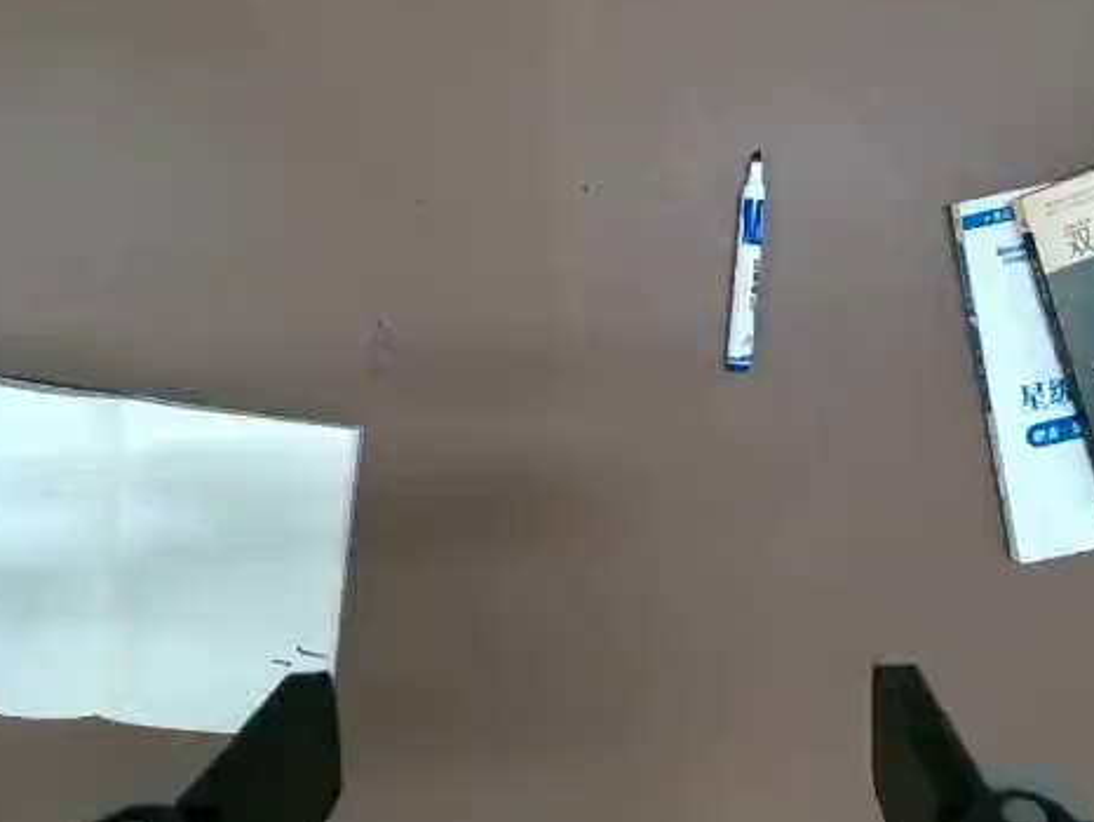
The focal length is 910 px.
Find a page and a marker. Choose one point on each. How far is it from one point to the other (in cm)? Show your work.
Page: pixel (228, 550), depth ≈ 57.4 cm
Marker: pixel (750, 207), depth ≈ 56.5 cm
Difference across the image ≈ 39.4 cm
Depth difference = 57.4 - 56.5 = 0.9 cm
Distance = √(difference across the image² + depth difference²) = √(39.4² + 0.9²) = 39.4 cm
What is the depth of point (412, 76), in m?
0.559
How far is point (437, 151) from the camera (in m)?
0.564
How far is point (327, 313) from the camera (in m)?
0.571
